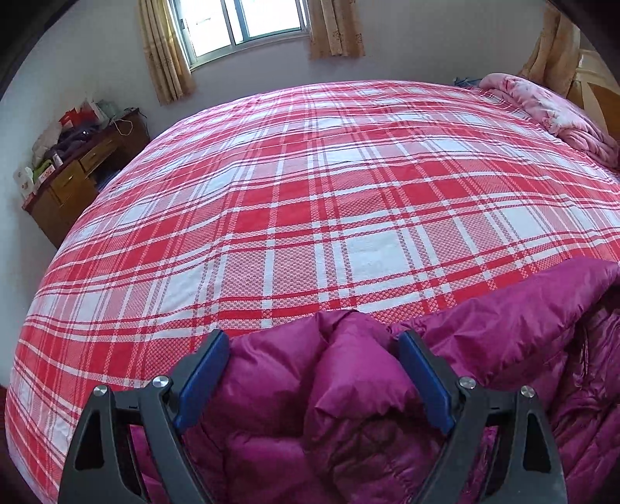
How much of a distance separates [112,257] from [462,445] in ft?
1.19

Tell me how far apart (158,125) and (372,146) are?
2146mm

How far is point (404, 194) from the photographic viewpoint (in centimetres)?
20.8

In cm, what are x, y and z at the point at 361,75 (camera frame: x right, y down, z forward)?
(35.2, -135.2, 126.1)

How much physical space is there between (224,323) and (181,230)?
0.14 metres

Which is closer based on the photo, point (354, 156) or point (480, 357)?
point (480, 357)

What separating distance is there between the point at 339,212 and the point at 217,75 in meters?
1.88

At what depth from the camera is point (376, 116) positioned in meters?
0.37

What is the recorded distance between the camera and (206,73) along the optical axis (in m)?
1.23

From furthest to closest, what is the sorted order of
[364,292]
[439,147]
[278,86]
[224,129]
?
[278,86] > [224,129] > [439,147] > [364,292]

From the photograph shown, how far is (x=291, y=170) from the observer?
268 mm

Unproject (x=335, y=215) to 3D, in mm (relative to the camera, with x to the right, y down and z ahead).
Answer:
(20, -44, 203)

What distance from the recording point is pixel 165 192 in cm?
31.1

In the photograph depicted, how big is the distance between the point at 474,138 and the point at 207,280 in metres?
0.43

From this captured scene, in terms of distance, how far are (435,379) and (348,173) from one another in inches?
8.76

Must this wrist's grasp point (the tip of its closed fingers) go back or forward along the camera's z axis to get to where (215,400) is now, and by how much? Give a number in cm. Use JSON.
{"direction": "back", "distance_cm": 4.0}

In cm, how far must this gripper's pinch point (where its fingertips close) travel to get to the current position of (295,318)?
2.0

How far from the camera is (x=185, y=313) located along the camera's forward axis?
0.532 ft

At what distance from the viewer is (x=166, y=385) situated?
0.212ft

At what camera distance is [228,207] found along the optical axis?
240 mm

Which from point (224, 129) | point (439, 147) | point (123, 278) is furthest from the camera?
point (224, 129)

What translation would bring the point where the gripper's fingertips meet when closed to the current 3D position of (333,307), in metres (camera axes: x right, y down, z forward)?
(0.014, -0.010, 0.017)

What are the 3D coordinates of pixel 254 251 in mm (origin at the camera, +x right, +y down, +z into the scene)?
(-46, -12, 190)

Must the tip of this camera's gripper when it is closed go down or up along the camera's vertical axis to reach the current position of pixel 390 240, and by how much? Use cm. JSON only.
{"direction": "up", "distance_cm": 5.5}

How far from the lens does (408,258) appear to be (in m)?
0.16

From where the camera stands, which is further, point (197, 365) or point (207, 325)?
point (207, 325)

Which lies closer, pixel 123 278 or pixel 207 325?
pixel 207 325
